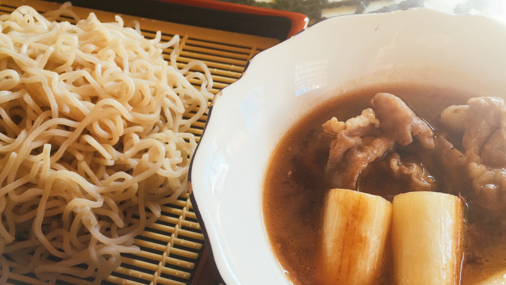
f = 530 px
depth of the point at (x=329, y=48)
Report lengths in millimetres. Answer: Around 176 mm.
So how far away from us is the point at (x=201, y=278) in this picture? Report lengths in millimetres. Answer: Close to 164 mm.
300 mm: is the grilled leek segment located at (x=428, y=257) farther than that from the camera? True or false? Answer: false
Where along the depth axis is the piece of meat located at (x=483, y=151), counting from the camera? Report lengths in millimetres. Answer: Close to 163 mm.
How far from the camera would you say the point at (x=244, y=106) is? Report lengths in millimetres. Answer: The point at (x=244, y=106) sits about 161 mm away.
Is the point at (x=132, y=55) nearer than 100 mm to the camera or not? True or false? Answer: false
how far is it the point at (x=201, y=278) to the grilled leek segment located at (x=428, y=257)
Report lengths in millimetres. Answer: ~67 mm
